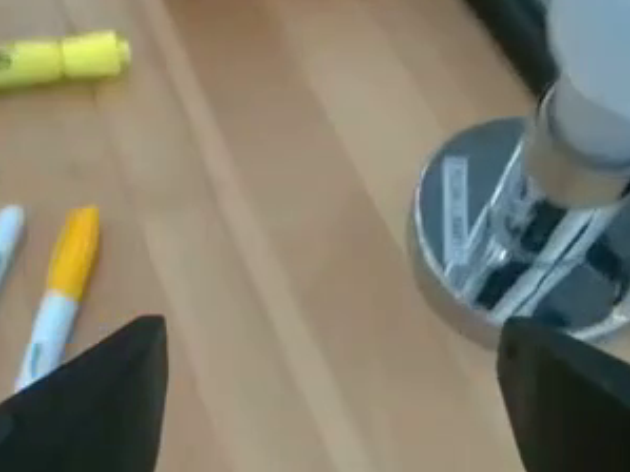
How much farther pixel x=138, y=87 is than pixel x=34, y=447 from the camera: 237 millimetres.
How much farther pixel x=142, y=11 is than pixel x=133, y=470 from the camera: 232 millimetres.
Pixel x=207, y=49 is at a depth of 319 millimetres.
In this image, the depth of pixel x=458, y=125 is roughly 320 millimetres.
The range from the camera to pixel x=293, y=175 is 291 millimetres.
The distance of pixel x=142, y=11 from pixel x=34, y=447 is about 296 millimetres.
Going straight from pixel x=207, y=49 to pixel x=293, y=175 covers 79 millimetres.
